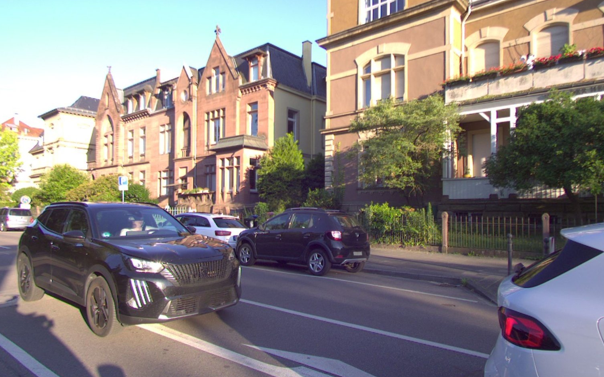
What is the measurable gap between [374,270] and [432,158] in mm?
8543

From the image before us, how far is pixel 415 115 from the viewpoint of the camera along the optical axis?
14402 mm

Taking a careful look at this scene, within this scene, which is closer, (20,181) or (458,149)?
(458,149)

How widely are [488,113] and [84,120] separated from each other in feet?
168

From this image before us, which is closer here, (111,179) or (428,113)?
(428,113)

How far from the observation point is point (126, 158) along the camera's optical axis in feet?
130

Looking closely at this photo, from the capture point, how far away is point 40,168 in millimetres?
55557

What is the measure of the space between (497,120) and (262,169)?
593 inches

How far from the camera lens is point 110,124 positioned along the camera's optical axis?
1648 inches

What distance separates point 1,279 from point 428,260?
1082 centimetres

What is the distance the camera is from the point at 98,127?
141 feet

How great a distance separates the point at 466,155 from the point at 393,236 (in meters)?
4.30

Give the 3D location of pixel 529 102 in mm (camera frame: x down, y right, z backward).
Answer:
(-3191, 8755, -15796)

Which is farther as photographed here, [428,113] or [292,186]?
[292,186]

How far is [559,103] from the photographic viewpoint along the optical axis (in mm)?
12750

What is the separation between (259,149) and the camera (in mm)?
26765

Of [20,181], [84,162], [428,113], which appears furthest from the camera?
[20,181]

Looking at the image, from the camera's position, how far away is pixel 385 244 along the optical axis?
14.8 metres

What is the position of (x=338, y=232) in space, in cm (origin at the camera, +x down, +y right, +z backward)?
(101, 84, -938)

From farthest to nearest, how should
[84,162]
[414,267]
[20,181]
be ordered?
1. [20,181]
2. [84,162]
3. [414,267]

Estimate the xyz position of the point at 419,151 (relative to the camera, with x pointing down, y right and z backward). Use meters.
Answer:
(-1.52, 4.96, -17.15)

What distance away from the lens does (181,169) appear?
108ft

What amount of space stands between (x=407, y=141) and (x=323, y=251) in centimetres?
872
